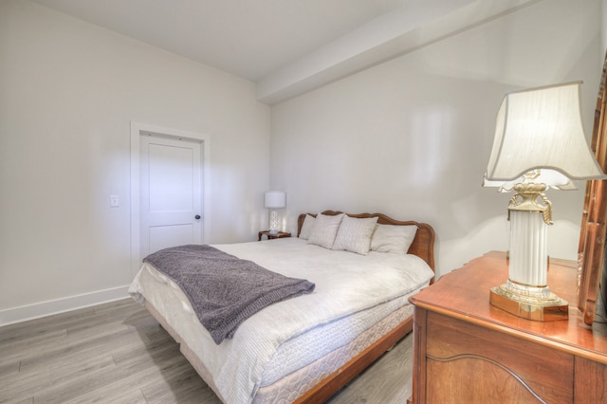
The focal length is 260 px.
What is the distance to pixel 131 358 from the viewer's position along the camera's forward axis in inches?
76.4

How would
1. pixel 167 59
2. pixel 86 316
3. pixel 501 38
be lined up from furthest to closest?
pixel 167 59 → pixel 86 316 → pixel 501 38

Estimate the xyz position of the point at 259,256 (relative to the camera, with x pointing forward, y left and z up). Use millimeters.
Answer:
(2459, 421, -520)

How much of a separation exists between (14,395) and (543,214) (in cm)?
289

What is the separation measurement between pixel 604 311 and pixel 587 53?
2073mm

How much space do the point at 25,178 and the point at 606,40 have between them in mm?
4580

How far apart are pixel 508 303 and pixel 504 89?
6.92 ft

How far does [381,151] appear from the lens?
3010 mm

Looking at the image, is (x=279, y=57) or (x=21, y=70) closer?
(x=21, y=70)

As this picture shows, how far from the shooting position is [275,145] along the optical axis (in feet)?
14.6

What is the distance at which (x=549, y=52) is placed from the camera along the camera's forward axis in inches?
78.0

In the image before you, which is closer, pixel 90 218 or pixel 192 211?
pixel 90 218

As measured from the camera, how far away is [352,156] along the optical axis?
3.30 m

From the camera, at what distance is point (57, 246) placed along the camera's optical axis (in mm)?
2707

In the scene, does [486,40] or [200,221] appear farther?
[200,221]

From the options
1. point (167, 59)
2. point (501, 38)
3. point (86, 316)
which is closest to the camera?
point (501, 38)

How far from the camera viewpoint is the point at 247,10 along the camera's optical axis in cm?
259

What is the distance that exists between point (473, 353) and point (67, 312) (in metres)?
3.63

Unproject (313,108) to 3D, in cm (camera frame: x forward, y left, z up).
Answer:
(379, -15, 138)

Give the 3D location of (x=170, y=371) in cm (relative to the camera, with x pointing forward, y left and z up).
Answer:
(180, 93, -118)

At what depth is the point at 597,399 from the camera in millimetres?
649

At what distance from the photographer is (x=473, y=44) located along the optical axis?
2342 mm

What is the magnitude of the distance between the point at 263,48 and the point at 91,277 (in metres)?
3.38
